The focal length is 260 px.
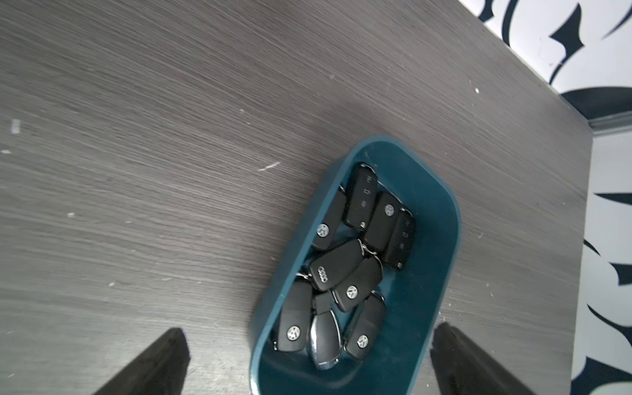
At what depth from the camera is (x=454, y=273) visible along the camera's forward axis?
0.392m

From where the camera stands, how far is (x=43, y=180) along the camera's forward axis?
18.5 cm

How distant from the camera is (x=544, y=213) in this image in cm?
52.3

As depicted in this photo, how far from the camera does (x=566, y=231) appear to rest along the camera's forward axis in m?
0.561

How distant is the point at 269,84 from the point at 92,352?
0.864 ft

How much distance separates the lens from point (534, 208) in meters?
0.504

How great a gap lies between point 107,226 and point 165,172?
59 mm

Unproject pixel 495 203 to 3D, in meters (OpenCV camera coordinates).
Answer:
(0.295, 0.010, 0.448)

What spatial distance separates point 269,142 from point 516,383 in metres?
0.242

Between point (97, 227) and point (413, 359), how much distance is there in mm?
305

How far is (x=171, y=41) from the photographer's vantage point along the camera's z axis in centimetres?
22.7

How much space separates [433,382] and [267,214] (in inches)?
12.56

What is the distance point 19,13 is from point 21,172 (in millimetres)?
110

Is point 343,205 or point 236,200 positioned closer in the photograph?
point 236,200

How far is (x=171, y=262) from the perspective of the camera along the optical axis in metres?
0.223

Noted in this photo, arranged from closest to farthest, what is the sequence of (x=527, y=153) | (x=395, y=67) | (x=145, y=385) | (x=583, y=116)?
(x=145, y=385), (x=395, y=67), (x=527, y=153), (x=583, y=116)

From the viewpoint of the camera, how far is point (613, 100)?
577mm

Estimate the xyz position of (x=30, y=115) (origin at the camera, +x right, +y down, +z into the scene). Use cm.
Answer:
(-20.9, -5.6, 18.3)

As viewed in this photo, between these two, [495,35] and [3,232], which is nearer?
[3,232]

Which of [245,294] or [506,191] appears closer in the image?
[245,294]

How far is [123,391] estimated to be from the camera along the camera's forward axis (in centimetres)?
6.5

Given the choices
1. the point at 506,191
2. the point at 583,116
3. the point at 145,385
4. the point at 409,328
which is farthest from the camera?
the point at 583,116

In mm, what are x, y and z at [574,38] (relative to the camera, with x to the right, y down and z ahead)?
(449, -261, 476)
